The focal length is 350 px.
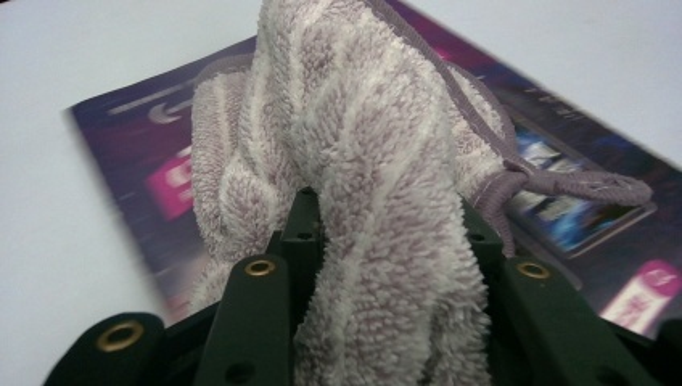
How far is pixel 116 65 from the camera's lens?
0.199 meters

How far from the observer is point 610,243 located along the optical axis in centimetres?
12.3

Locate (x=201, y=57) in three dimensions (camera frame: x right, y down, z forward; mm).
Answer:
(-79, -78, 200)

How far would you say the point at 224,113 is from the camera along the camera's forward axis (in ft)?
0.448

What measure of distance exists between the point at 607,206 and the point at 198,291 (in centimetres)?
14.7

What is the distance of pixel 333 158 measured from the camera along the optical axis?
0.256 feet

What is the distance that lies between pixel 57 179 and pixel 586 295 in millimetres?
217

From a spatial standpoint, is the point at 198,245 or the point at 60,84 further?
the point at 60,84

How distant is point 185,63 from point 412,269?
188mm

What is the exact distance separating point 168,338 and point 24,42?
25.2 cm

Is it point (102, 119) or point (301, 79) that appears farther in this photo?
point (102, 119)

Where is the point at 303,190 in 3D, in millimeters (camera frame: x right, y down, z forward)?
(-10, -1, 96)

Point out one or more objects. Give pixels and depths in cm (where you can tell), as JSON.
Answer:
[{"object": "magazine cover", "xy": [562, 200]}, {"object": "towel", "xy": [378, 217], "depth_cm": 6.9}]

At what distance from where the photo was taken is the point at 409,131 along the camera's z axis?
72mm

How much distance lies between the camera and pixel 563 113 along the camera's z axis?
15.6 cm

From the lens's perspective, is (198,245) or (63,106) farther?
(63,106)

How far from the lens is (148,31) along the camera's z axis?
0.708ft

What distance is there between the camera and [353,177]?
0.241ft
